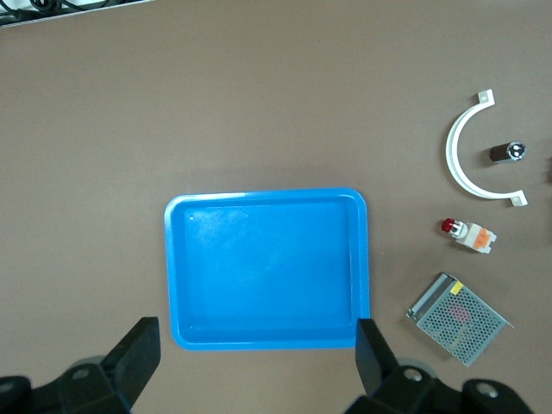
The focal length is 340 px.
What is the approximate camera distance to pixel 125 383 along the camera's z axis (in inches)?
4.64

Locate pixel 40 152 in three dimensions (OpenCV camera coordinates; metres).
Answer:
(-0.426, -0.104, 0.591)

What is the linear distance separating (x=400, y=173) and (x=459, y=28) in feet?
0.86

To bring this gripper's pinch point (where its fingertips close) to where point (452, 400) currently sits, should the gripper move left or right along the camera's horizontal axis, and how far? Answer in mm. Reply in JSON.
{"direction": "right", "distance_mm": 62}

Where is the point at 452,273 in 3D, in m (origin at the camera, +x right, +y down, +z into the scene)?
(0.300, 0.109, 0.573)

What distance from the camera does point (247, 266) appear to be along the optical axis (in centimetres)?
58.1

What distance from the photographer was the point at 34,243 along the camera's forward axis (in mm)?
596

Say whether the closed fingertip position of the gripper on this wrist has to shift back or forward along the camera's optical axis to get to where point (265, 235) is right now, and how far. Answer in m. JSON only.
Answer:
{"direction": "forward", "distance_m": 0.414}

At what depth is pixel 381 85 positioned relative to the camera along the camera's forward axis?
1.860 ft

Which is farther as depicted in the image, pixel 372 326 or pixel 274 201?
pixel 274 201

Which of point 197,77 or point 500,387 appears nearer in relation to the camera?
point 500,387

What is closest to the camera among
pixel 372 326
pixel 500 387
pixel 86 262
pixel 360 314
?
pixel 500 387

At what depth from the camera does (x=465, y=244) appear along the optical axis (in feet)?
1.80

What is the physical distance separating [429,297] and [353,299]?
0.414 ft

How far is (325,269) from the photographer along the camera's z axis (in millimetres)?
577

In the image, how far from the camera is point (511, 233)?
0.57m

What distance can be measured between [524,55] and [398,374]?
666mm

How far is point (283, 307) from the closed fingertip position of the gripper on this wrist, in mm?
431

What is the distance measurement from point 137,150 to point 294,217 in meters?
0.30

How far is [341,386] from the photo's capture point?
1.920 feet

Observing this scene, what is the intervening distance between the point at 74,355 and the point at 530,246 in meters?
0.83

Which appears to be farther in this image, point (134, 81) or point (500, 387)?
point (134, 81)

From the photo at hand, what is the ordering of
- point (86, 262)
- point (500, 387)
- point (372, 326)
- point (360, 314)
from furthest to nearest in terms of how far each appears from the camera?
point (86, 262), point (360, 314), point (372, 326), point (500, 387)

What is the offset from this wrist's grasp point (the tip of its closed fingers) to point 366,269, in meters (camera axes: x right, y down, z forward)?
(0.157, 0.035, 0.390)

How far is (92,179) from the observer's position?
0.59 metres

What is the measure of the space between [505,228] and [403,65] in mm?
331

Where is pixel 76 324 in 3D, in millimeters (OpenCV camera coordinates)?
(-366, 206, 599)
